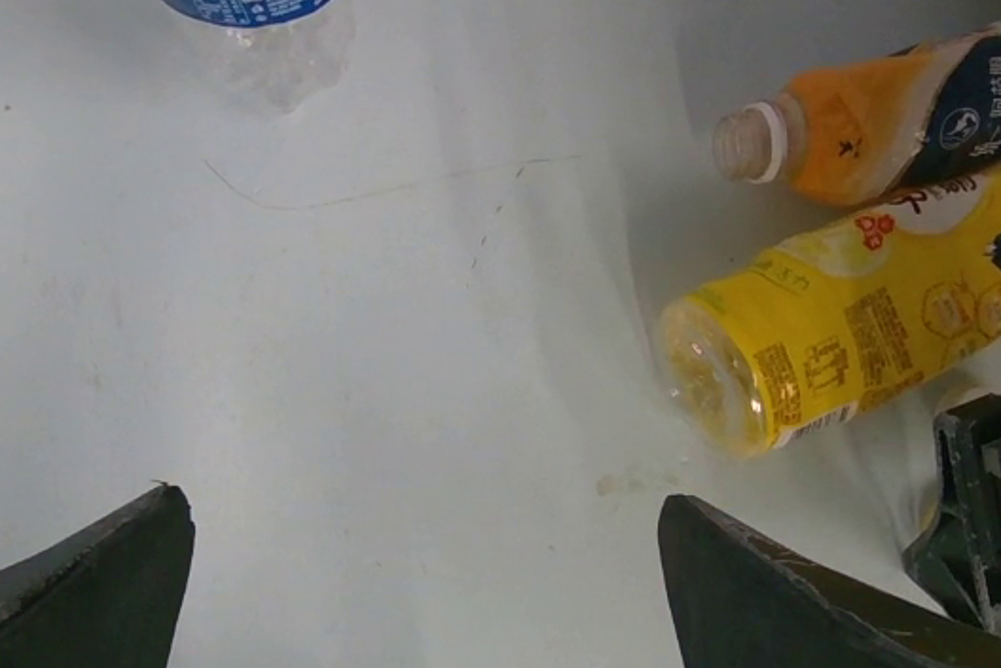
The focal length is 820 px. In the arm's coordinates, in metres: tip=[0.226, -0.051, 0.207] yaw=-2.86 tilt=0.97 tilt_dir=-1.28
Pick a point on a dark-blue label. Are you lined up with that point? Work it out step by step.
Dark-blue label: pixel (988, 90)
Spot straight below the gripper: (433, 493)
Offset right in the image ≈ 0.206 m
Offset up in the image ≈ 0.148 m
Image right, in the arm's axes = (cos(yaw), sin(yaw)) = (cos(-2.86), sin(-2.86)) = (-0.961, -0.278)
Image up, in the arm's axes = (-sin(yaw), cos(yaw)) = (0.278, -0.961)
Move = offset right × image right + offset up × image up = 0.206 × (-0.961, -0.278) + 0.148 × (0.278, -0.961) = (-0.157, -0.199) m
Target = tip + move = (0.226, -0.051) + (-0.157, -0.199) = (0.069, -0.250) m
Distance to move = √((-0.157)² + (-0.199)²) = 0.253 m
Lined up (within 0.02 m)? 0.253 ≥ 0.02, so no
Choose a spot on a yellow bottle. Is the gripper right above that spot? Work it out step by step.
Yellow bottle: pixel (854, 327)
Spot straight below the gripper: (433, 493)
Offset right in the image ≈ 0.154 m
Offset up in the image ≈ 0.061 m
Image right, in the arm's axes = (cos(yaw), sin(yaw)) = (cos(-2.86), sin(-2.86)) = (-0.961, -0.278)
Image up, in the arm's axes = (-sin(yaw), cos(yaw)) = (0.278, -0.961)
Move = offset right × image right + offset up × image up = 0.154 × (-0.961, -0.278) + 0.061 × (0.278, -0.961) = (-0.131, -0.101) m
Target = tip + move = (0.226, -0.051) + (-0.131, -0.101) = (0.095, -0.152) m
Distance to move = √((-0.131)² + (-0.101)²) = 0.165 m
Lined up (within 0.02 m)? 0.165 ≥ 0.02, so no
